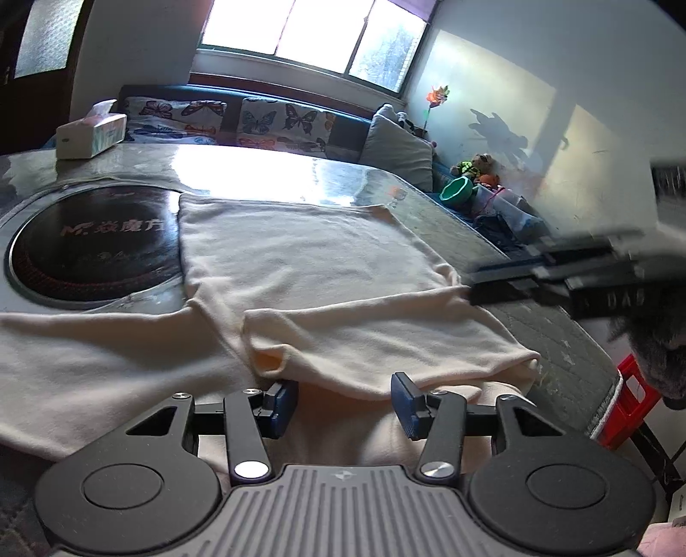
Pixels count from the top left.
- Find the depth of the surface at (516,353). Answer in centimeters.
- The camera sees the surface at (516,353) at a depth of 23.4 centimeters.
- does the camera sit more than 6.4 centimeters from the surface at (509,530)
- No.
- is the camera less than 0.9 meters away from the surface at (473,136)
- No.
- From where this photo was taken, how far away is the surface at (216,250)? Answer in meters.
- From where the picture was taken, the surface at (216,250) is about 0.252 meters away.
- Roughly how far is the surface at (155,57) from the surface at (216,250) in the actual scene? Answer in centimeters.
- The surface at (155,57) and the surface at (216,250) are 195.5 centimeters apart.
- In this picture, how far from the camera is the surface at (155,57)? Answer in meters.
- The distance from the camera to the surface at (155,57) is 1.200 meters.
